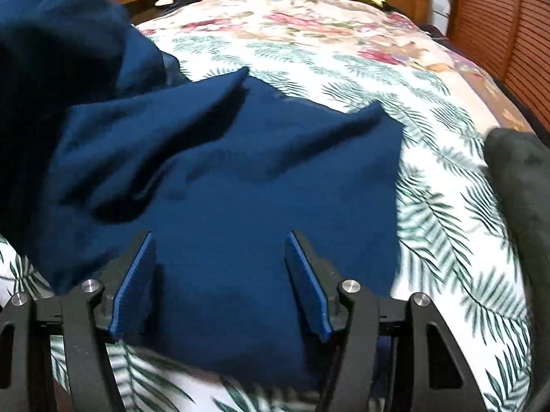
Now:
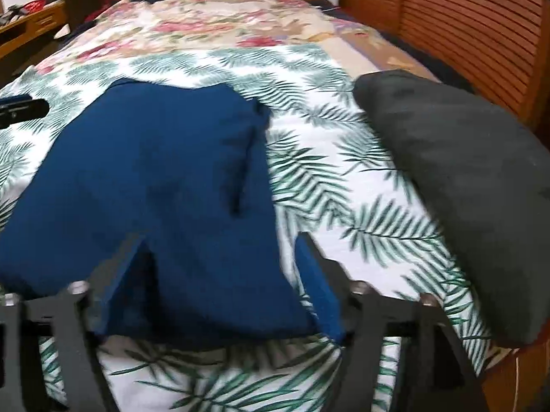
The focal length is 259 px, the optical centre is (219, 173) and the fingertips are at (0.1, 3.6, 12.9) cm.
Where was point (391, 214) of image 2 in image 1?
[500, 288]
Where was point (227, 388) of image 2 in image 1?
out of view
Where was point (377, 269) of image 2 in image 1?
[481, 345]
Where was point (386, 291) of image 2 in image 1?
[478, 368]
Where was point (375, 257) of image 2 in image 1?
[481, 331]
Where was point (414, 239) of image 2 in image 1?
[511, 319]
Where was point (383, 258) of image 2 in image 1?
[486, 335]
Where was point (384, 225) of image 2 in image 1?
[493, 298]
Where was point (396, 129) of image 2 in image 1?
[520, 197]
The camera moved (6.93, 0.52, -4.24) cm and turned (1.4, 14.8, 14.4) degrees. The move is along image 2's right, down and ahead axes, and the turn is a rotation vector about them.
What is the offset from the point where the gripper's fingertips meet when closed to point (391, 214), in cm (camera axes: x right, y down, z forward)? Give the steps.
Same point in image 1: (500, 288)
Lens distortion: too large to triangulate
Estimated depth: about 20.4 cm
Right of the camera: about 16.4 cm
Down from the camera: about 3.9 cm
Offset = (right, down, depth) - fingertips = (16.4, 3.9, 20.4) - (0.1, 3.6, 12.9) = (16.3, 0.3, 7.5) cm
Between the fingers? no
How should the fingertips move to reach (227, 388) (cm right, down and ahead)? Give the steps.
Same point in image 1: out of view, so can't triangulate
Estimated depth: about 12.1 cm
Right of the camera: about 0.5 cm
Down from the camera: about 13.6 cm
Offset = (right, down, depth) - fingertips = (0.5, 13.6, 12.1) - (0.1, 3.6, 12.9) = (0.4, 10.0, -0.8) cm
Between the fingers? no
